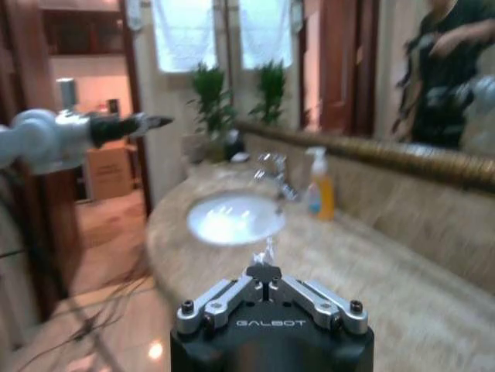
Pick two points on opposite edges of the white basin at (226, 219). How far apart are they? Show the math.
True size ≈ 33.4 cm
Edges: (187, 219), (284, 219)
Size in pixels = 284 − 187 = 97 px
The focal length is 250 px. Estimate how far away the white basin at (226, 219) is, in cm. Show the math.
Distance from the camera = focal length × true size ÷ size in pixels = 250 × 33.4 ÷ 97 = 86.1 cm
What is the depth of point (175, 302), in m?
0.51
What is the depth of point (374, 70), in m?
2.27
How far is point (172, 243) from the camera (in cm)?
70.8
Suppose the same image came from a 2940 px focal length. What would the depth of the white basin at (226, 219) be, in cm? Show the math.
Distance from the camera = focal length × true size ÷ size in pixels = 2940 × 33.4 ÷ 97 = 1012.3 cm
